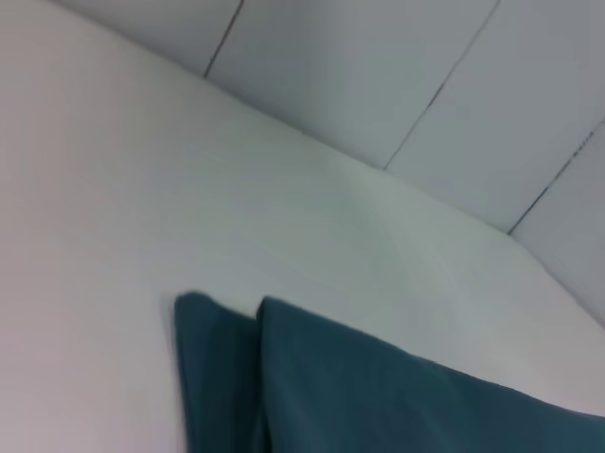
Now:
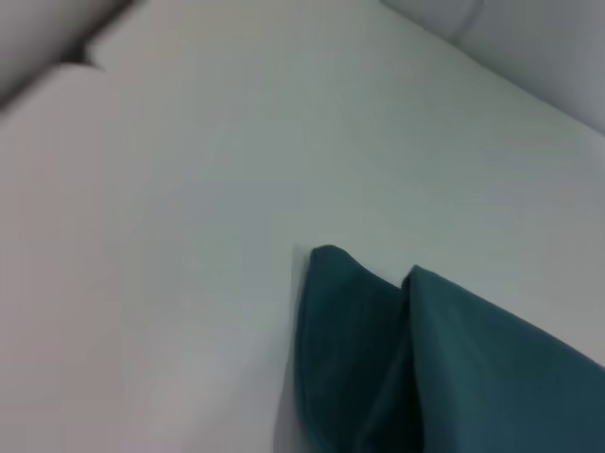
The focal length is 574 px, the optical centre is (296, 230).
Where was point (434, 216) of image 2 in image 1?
[175, 232]
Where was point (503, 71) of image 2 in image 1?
[257, 101]
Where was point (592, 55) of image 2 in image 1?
[330, 85]
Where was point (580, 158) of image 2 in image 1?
[327, 175]
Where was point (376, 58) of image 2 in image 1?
[122, 88]
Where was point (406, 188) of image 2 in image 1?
[145, 207]
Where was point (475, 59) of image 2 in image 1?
[230, 91]
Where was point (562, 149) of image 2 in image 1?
[311, 168]
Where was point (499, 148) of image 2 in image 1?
[249, 169]
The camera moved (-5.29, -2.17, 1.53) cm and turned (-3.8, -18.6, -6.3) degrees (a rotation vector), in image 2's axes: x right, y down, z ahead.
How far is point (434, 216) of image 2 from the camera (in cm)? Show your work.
Same point in image 1: (175, 232)
Lens distortion: small
Without the rotation = (175, 232) rotated by (3.8, 18.6, 6.3) degrees = (366, 191)
Shift in x = 366 - 434 = -68 px
Pixels from centre = 366 - 296 = 70 px
Depth = (focal length * move right - pixels from centre * move ahead) / shift = (574 * (-5.29) - 70 * 1.53) / (-68) = (-3036.46 - 107.1) / (-68) = -3143.56 / (-68) = 46.2 cm
